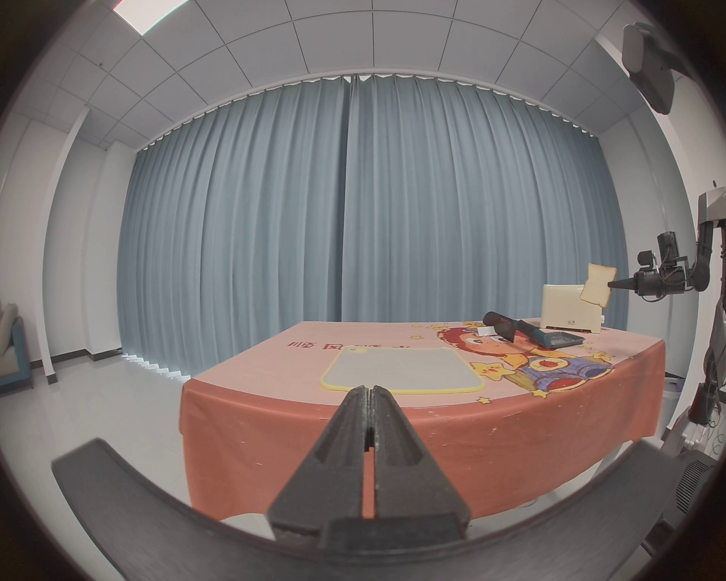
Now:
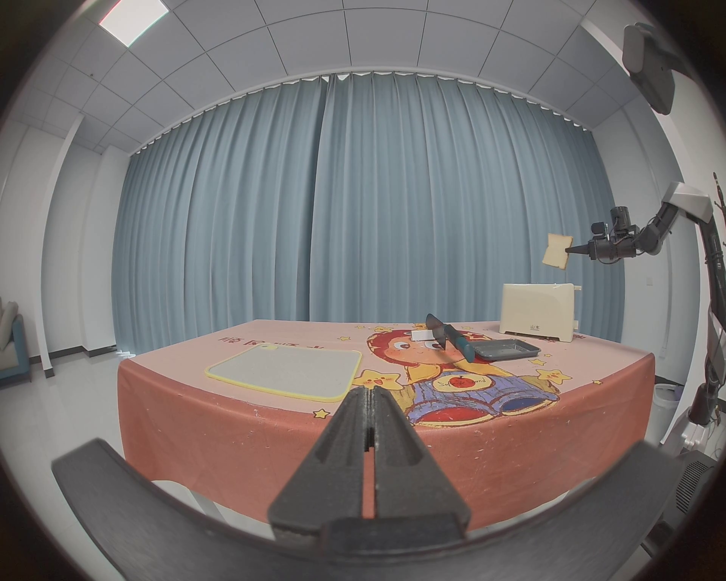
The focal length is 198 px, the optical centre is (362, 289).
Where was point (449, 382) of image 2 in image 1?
[541, 365]
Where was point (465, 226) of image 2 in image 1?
[488, 229]
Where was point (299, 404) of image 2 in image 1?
[456, 398]
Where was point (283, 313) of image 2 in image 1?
[312, 315]
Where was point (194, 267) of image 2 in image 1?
[212, 267]
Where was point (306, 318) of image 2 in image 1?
[337, 319]
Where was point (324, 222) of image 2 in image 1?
[355, 223]
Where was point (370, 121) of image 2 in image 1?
[395, 124]
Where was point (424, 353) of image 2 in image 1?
[499, 345]
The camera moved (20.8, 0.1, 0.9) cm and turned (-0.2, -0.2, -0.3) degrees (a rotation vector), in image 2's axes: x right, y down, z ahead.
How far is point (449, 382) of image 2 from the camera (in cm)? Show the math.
Match in image 1: (541, 365)
Lens distortion: too large to triangulate
Estimated depth ≈ 27.7 cm
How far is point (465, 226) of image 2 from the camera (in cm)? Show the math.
Match in image 1: (488, 229)
Lens distortion: too large to triangulate
Estimated depth ≈ 121.5 cm
